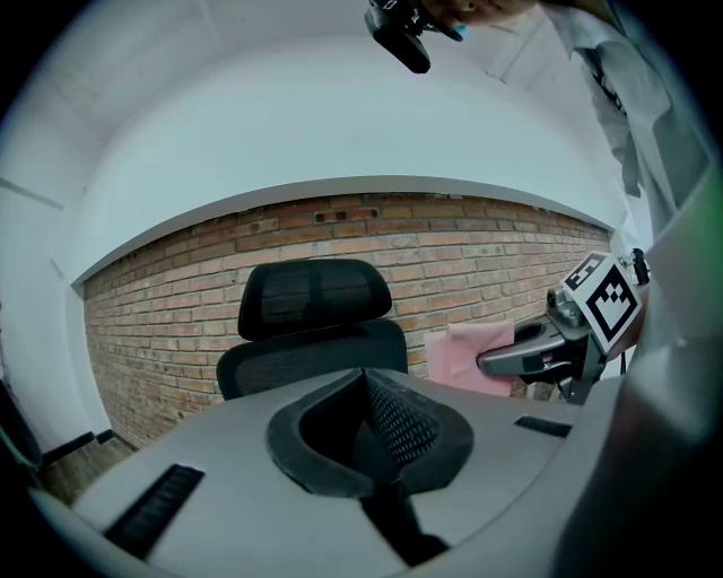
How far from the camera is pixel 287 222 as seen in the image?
0.605 meters

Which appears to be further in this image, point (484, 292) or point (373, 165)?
point (484, 292)

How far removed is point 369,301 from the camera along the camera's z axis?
0.458 m

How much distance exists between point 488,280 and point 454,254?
0.209 meters

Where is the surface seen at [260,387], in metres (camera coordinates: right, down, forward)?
(-0.254, 0.259, 0.354)

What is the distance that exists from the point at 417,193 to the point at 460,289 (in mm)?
442

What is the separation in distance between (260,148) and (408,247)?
0.687 m

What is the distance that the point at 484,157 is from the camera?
21.31 inches

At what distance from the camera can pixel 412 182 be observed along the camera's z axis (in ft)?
1.754

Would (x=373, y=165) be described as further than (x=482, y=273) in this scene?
No

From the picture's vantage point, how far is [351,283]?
441 millimetres

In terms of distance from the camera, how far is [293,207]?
0.609 m

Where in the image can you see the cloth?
(465, 352)

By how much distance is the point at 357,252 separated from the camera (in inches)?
23.93

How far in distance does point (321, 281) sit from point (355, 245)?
0.249 meters

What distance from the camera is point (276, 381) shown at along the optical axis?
37.7cm

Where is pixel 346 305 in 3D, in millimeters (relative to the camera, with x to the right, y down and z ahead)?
(-38, 51, 439)
